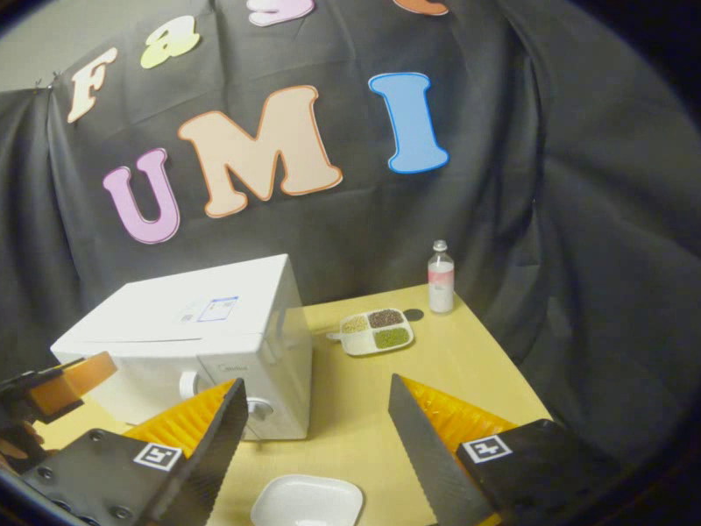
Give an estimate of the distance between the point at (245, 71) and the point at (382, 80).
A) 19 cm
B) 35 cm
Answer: B) 35 cm
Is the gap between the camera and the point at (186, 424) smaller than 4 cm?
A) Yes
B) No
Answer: B) No
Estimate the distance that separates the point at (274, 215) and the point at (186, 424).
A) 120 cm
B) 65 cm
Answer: B) 65 cm
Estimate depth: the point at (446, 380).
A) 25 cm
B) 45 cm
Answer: B) 45 cm
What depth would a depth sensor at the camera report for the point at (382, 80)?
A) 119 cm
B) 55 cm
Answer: B) 55 cm
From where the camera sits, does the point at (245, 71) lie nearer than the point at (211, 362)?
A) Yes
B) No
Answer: B) No
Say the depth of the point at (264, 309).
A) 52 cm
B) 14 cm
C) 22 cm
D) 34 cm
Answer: D) 34 cm
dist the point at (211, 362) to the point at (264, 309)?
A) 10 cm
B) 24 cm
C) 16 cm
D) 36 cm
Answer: A) 10 cm
